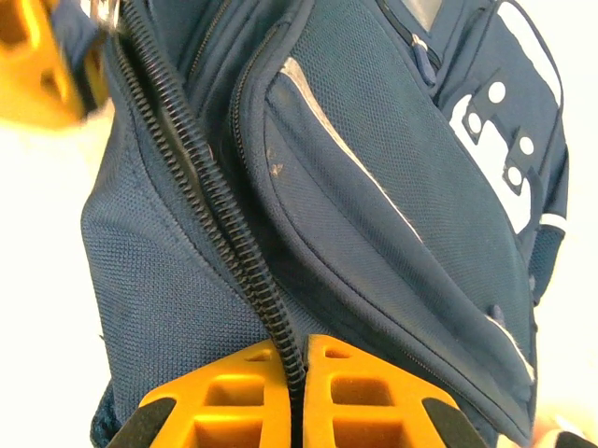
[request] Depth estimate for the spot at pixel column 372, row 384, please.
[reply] Depth: 7.1 cm.
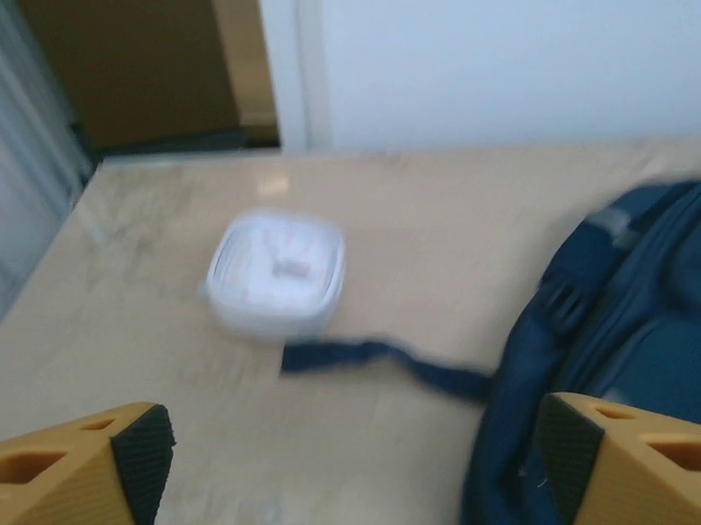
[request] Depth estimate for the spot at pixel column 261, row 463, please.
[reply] Depth: 25.3 cm.
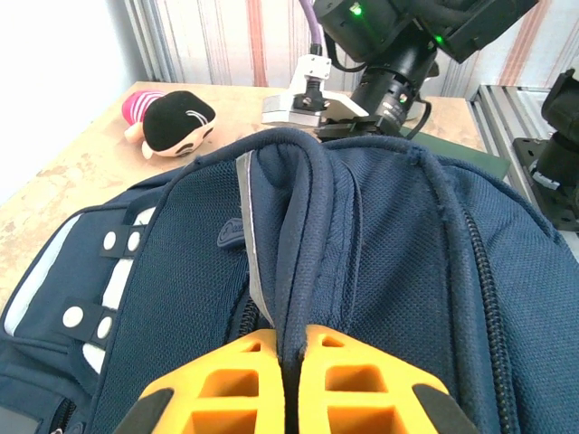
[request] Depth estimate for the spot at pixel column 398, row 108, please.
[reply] Depth: 30.3 cm.
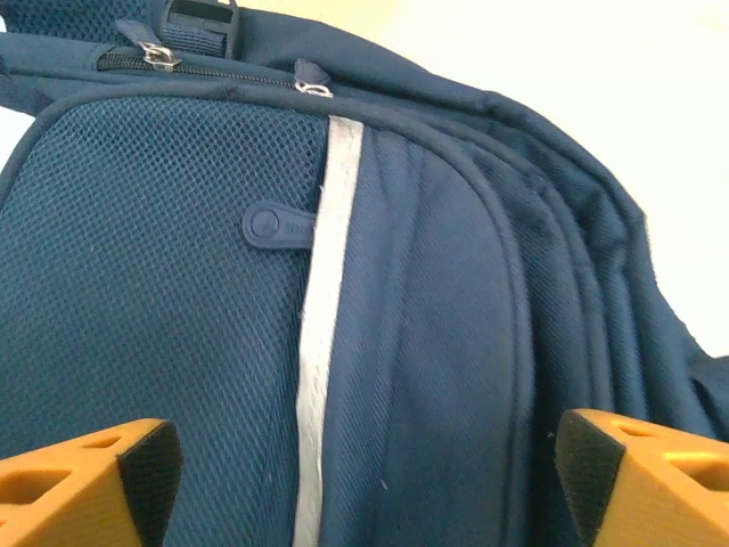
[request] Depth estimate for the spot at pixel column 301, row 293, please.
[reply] Depth: 11.9 cm.
